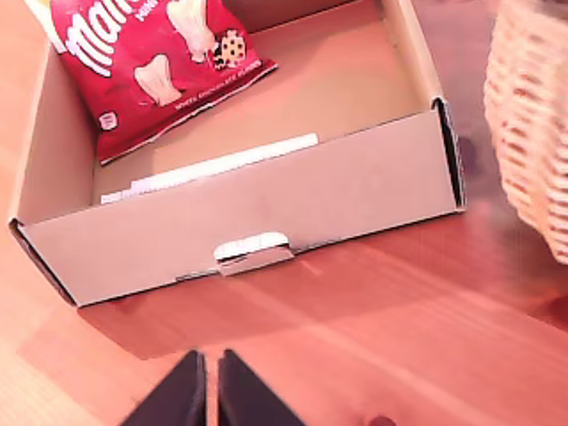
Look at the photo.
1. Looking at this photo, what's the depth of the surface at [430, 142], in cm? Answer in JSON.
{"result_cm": 34.3}
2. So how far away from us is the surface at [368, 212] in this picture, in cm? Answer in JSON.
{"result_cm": 36.9}
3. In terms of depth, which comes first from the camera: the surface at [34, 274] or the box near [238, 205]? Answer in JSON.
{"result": "box near [238, 205]"}
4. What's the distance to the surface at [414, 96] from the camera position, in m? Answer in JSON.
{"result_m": 0.440}
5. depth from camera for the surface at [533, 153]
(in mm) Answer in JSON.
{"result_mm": 295}
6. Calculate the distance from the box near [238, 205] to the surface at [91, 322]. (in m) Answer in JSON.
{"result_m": 0.104}
